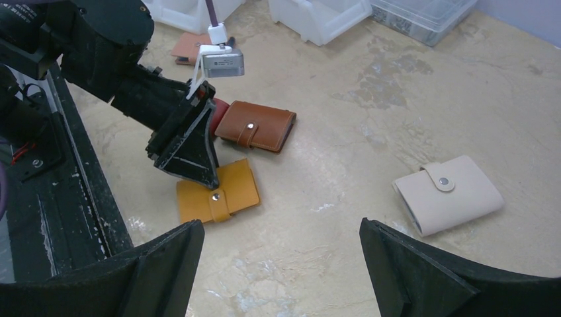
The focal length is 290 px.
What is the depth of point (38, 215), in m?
0.41
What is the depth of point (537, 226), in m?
0.33
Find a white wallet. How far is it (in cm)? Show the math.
Location: (448, 193)
Endpoints: (407, 208), (487, 177)
Apparent span = √((487 − 407)² + (208 − 177)²) = 86 px
Physical span ≈ 10.7 cm
Depth = focal length × physical span ÷ apparent span = 290 × 10.7 ÷ 86 = 36.1 cm
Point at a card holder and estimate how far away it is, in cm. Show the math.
Location: (207, 205)
Endpoints: (179, 208), (255, 183)
Apparent span = √((255 − 179)² + (208 − 183)²) = 80 px
Physical span ≈ 10.5 cm
Depth = focal length × physical span ÷ apparent span = 290 × 10.5 ÷ 80 = 38.1 cm
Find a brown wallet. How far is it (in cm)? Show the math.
Location: (256, 125)
Endpoints: (222, 120), (289, 133)
Apparent span = √((289 − 222)² + (133 − 120)²) = 68 px
Physical span ≈ 10.6 cm
Depth = focal length × physical span ÷ apparent span = 290 × 10.6 ÷ 68 = 45.2 cm
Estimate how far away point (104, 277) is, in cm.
7.0
